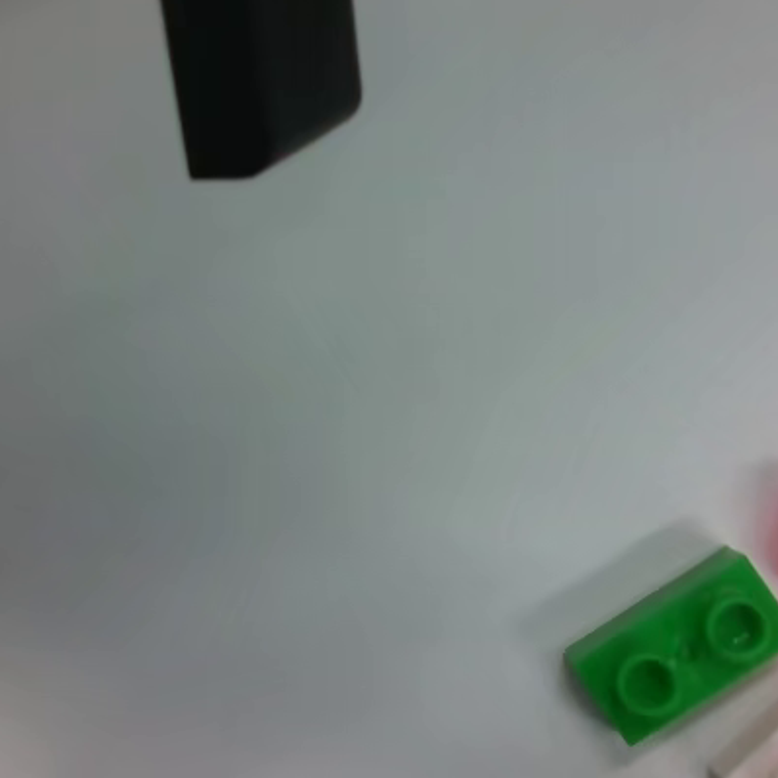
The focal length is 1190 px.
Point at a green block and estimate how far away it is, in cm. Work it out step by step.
Position in the image: (716, 624)
Endpoints: (594, 703), (768, 590)
Size in pixels = √((768 − 594)² + (703 − 590)²) = 207 px
True size ≈ 3.1 cm
Depth = focal length × true size / size in pixels = 1190 × 3.1 / 207 = 17.8 cm
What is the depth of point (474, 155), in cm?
19.5
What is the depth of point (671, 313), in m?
0.192
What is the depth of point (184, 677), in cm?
19.8
